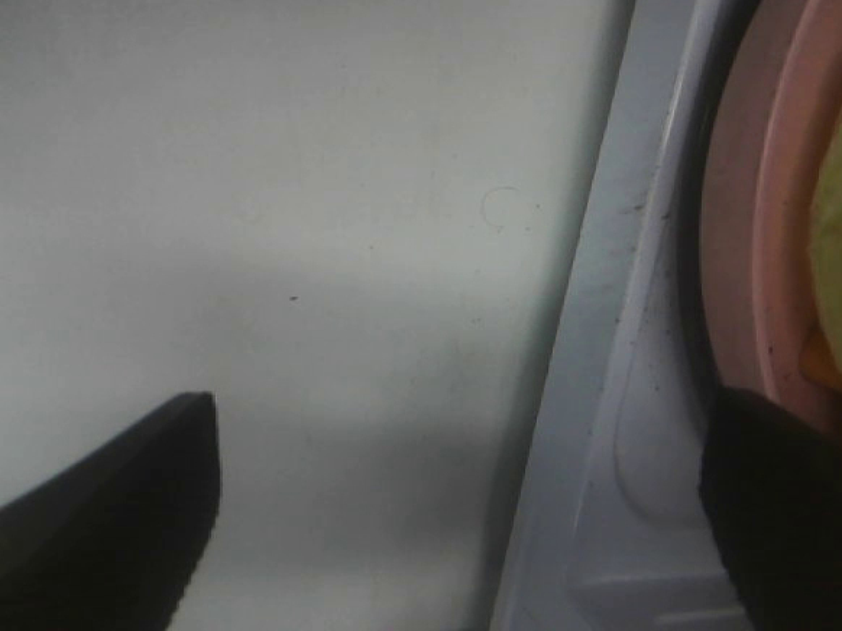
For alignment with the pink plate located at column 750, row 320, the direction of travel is right.
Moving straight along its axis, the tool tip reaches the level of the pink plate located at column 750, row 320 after 0.060 metres.
